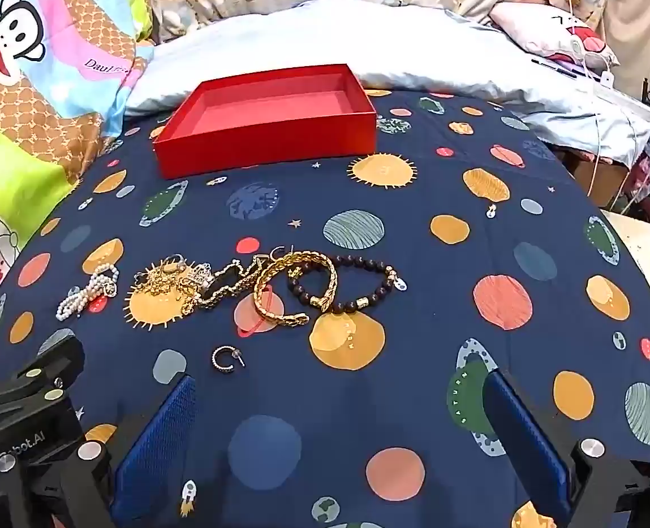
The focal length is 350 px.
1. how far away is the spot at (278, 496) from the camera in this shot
Approximately 15.0 centimeters.
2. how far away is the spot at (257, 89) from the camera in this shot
Approximately 51.2 centimeters.
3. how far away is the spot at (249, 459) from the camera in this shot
Approximately 16.4 centimeters.
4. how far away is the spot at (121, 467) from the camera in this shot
Approximately 6.1 centimeters.
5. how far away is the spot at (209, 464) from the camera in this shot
Approximately 16.1 centimeters.
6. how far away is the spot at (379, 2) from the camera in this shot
Approximately 102.2 centimeters.
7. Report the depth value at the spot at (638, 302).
The depth is 21.1 centimeters.
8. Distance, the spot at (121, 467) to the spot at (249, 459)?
Around 11.8 centimeters, point to point.
